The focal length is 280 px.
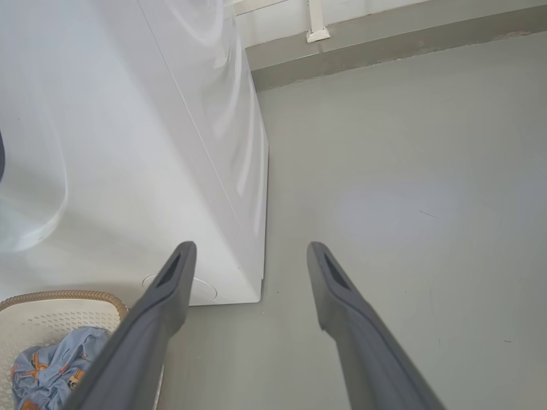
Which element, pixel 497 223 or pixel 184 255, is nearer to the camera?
pixel 184 255

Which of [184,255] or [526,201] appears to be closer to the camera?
[184,255]

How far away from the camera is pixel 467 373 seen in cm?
33.9

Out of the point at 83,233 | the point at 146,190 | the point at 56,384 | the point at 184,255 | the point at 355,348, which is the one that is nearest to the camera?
the point at 355,348

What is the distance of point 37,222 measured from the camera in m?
0.300

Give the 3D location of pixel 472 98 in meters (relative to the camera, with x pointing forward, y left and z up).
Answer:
(0.638, -0.425, 0.229)

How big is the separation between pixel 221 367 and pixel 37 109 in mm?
380

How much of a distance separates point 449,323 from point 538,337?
92 mm

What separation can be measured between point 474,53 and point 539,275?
614 mm

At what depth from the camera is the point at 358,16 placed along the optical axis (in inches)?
36.07

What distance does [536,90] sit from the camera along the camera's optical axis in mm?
612

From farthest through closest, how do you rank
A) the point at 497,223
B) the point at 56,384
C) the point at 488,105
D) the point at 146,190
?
the point at 488,105 → the point at 497,223 → the point at 56,384 → the point at 146,190

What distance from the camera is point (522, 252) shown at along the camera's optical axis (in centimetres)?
41.4

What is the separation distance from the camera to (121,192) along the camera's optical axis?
238 mm

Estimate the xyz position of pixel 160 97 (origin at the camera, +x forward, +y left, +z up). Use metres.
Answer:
(0.197, 0.082, 0.079)

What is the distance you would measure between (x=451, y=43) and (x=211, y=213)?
86.6 centimetres

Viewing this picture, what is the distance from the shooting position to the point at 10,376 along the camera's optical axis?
38.2 centimetres

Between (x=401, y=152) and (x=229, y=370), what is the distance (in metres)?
0.499

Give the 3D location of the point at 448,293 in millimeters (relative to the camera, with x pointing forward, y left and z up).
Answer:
(400, -234, -119)

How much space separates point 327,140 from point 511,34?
1.921ft

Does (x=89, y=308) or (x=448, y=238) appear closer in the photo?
(x=89, y=308)

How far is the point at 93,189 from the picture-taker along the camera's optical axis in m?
0.234

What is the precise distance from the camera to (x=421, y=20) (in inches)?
31.49
